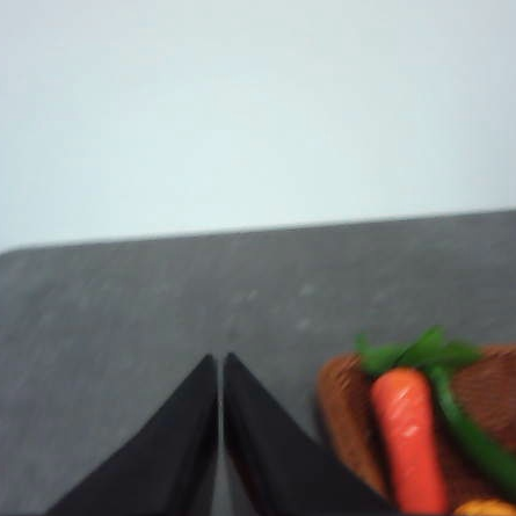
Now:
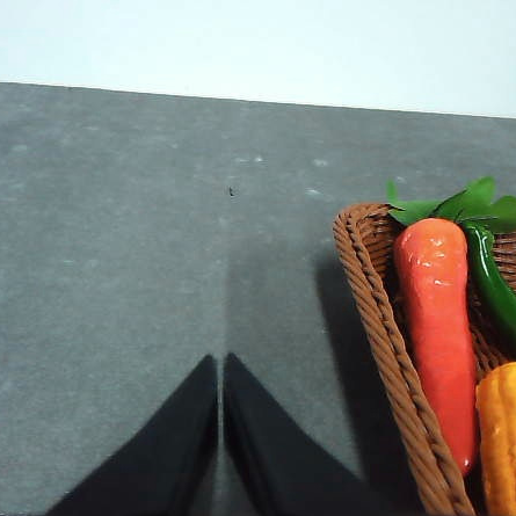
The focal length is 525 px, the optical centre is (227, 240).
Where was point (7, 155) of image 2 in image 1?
[37, 328]
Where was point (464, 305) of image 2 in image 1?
[431, 447]
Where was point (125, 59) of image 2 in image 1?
[127, 214]
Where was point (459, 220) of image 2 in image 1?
[420, 364]
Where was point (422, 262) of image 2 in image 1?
[391, 414]
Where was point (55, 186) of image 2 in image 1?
[81, 354]
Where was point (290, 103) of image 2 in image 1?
[275, 228]
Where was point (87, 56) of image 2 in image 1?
[94, 215]
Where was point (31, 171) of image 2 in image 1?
[59, 341]
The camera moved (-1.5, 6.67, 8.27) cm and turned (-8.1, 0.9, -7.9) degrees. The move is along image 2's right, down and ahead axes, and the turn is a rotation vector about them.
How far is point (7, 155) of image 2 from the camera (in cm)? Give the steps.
Same point in image 1: (37, 328)
Lens distortion: small
With the camera's turn undone = (37, 328) rotated by (8.1, -0.9, 7.9) degrees = (24, 226)
Shift in y = 226 - 155 = 71 px
Pixels from centre = 226 - 240 = -14 px
Depth = (focal length * move down - pixels from centre * move ahead) / shift = (525 * 6.67 - (-14) * 8.27) / 71 = (3501.75 - (-115.78)) / 71 = 3617.53 / 71 = 51.0 cm
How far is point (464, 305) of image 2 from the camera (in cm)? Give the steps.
Same point in image 1: (431, 447)
Lens distortion: small
With the camera's turn undone = (431, 447) rotated by (8.1, -0.9, 7.9) degrees = (389, 388)
Shift in y = 388 - 305 = 83 px
Pixels from centre = 388 - 240 = 148 px
Depth = (focal length * move down - pixels from centre * move ahead) / shift = (525 * 6.67 - 148 * 8.27) / 83 = (3501.75 - 1223.96) / 83 = 2277.79 / 83 = 27.4 cm
